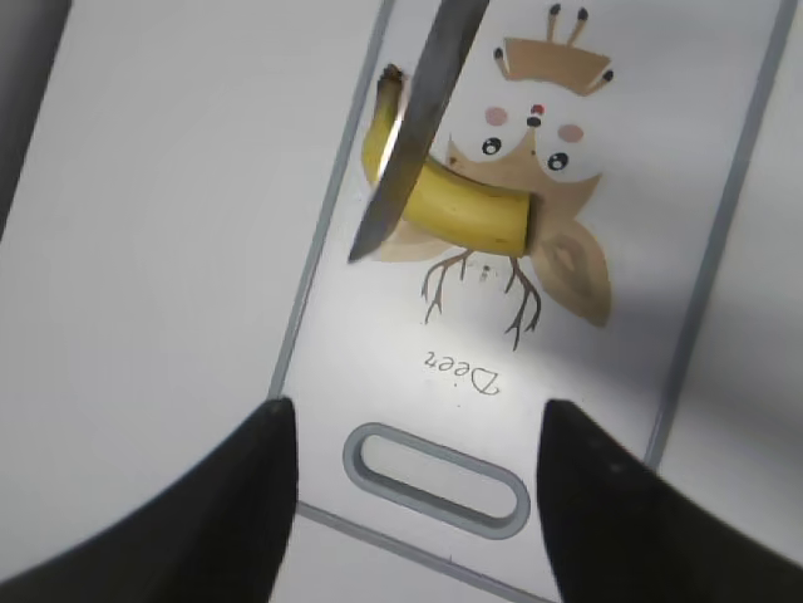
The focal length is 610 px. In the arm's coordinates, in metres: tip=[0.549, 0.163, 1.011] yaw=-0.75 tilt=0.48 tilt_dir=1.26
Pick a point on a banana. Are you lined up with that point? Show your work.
Banana: at (472, 215)
Going straight down, the gripper lands at: (499, 370)
Offset right in the image ≈ -0.011 m
Offset up in the image ≈ 0.080 m
Image right, in the arm's axes = (cos(yaw), sin(yaw)) = (cos(-0.75), sin(-0.75)) = (0.732, -0.682)
Image up, in the arm's axes = (-sin(yaw), cos(yaw)) = (0.682, 0.732)
Move = offset right × image right + offset up × image up = -0.011 × (0.732, -0.682) + 0.080 × (0.682, 0.732) = (0.047, 0.066) m
Goal = tip + move = (0.549, 0.163) + (0.047, 0.066) = (0.596, 0.229) m
Length of the move = √(0.047² + 0.066²) = 0.081 m
Lined up (within 0.02 m)? 0.081 ≥ 0.02, so no
